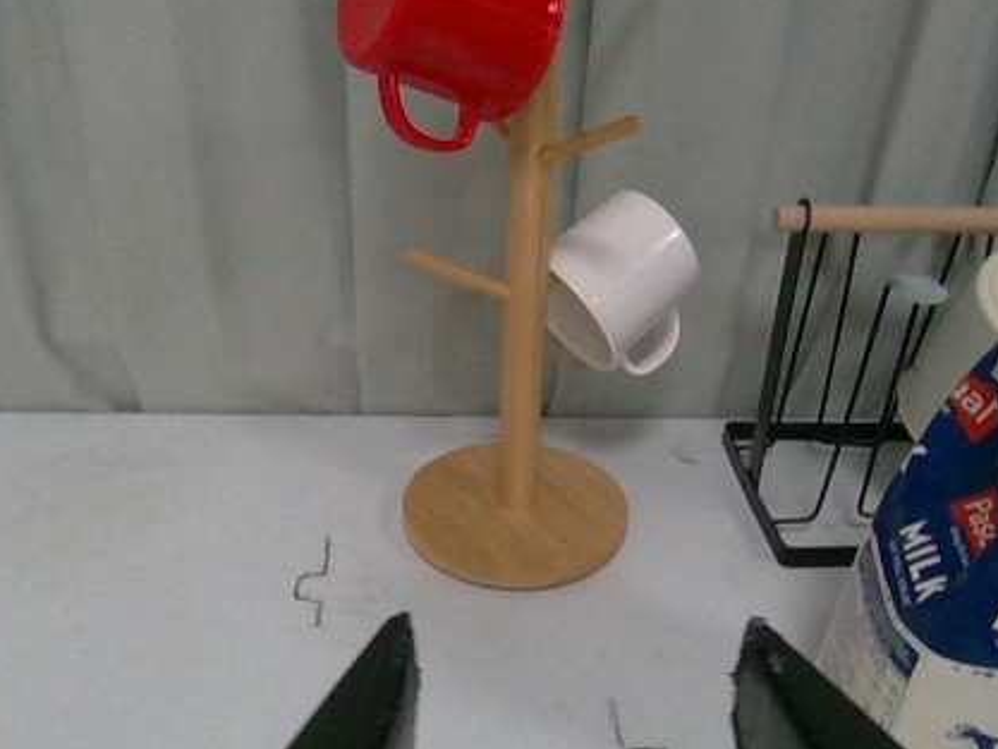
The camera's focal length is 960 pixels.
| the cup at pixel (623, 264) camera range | 46.6 cm |
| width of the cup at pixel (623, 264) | 8.4 cm |
